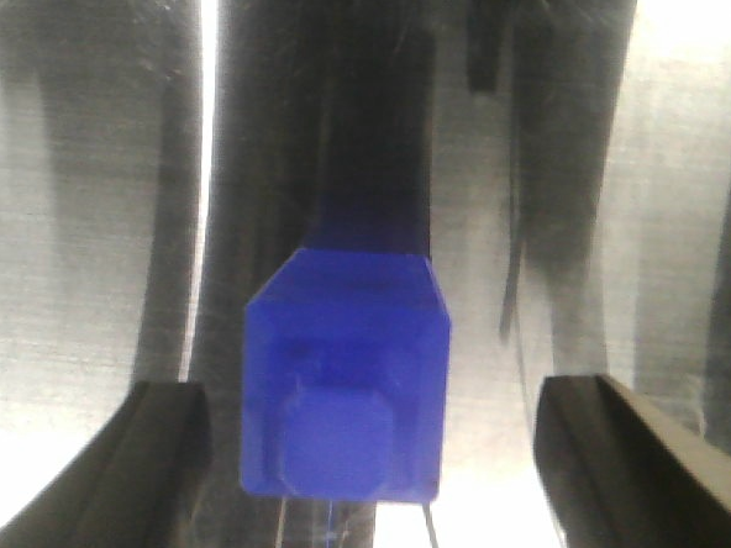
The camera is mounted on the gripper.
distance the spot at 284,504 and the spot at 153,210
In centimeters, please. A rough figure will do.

10 cm.

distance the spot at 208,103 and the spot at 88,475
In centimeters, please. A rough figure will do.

12 cm.

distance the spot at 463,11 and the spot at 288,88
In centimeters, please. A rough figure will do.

6 cm.

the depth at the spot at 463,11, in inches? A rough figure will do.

7 in.

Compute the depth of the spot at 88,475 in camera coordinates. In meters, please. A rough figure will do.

0.08 m.

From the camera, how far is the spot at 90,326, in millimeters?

196 mm.

